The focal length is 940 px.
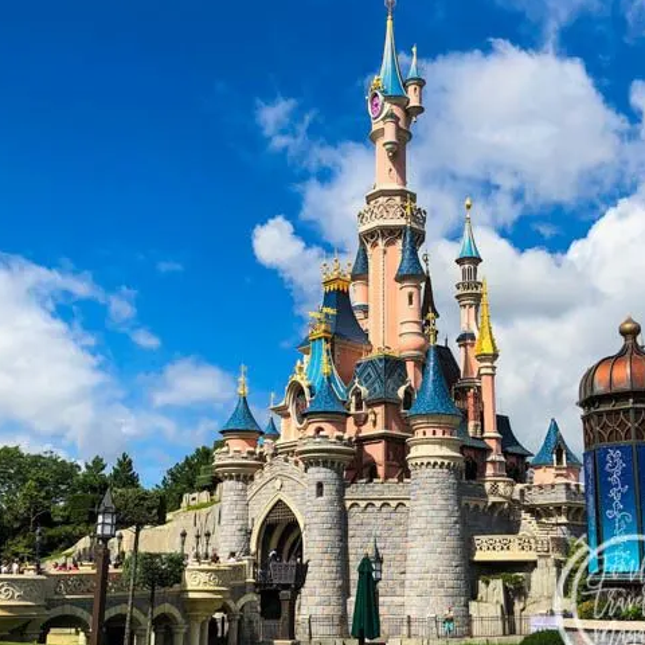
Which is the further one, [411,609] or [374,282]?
[374,282]

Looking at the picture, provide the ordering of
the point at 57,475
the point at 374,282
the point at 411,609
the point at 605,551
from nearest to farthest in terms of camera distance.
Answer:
the point at 605,551, the point at 411,609, the point at 374,282, the point at 57,475

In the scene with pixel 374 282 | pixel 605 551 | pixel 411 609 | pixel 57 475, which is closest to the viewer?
pixel 605 551

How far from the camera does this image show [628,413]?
929 inches

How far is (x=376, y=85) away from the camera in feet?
168

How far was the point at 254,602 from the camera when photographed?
40721 millimetres

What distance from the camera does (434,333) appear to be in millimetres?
44600

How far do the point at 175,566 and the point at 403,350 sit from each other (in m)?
15.2

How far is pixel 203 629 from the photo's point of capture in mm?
37265

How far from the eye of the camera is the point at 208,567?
36555 millimetres

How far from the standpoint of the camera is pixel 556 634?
883 inches

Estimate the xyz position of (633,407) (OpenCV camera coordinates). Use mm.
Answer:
(7812, 2142, 23491)

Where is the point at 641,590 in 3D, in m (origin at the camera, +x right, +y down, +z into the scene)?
(7.67, 6.44, 22.49)

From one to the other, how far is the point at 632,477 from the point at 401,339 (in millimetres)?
24101

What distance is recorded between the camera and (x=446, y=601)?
124 ft

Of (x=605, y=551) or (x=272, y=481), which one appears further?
(x=272, y=481)

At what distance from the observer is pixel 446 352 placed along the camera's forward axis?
1994 inches

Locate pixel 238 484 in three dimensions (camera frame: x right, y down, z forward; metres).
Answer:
(-4.07, 7.87, 45.98)

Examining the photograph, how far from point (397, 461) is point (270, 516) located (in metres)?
6.42

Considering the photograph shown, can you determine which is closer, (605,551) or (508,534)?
(605,551)

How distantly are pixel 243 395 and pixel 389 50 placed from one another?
20900 millimetres

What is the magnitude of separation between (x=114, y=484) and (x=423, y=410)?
4439 centimetres

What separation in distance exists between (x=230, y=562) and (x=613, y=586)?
72.3ft
